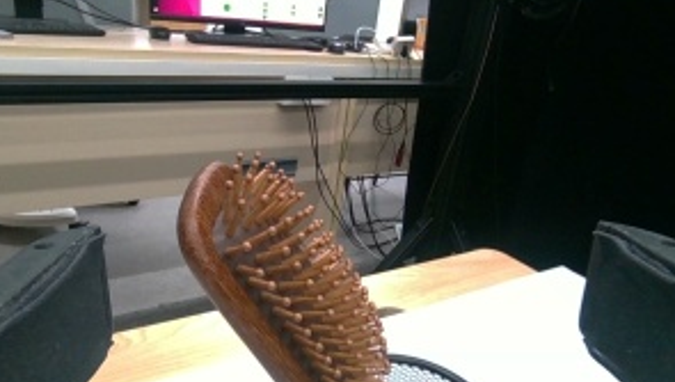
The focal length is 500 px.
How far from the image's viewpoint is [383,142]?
178.7 centimetres

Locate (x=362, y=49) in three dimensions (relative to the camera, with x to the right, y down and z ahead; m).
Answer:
(0.080, -0.484, 1.738)

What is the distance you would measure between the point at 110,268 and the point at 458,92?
1.213 m

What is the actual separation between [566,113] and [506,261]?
36.67 inches

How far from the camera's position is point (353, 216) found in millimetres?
2078

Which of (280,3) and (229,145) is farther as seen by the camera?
(280,3)

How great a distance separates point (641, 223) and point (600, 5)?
0.554m

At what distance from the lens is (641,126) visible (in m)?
1.266

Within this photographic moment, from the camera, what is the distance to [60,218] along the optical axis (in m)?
1.692

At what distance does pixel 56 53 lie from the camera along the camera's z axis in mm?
1104

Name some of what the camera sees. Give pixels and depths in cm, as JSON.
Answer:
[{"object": "hairbrush", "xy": [282, 291], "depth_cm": 17.3}]

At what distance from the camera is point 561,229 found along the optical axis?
57.88 inches

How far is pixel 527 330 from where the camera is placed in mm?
493

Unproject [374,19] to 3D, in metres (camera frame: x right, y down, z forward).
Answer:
(0.343, -1.681, 5.001)

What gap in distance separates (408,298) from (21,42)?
1102mm

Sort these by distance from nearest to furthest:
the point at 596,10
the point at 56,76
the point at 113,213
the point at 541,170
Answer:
the point at 56,76 < the point at 596,10 < the point at 541,170 < the point at 113,213

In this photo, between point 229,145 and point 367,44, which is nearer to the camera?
point 229,145

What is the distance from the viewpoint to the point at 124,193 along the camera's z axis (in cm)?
135.1
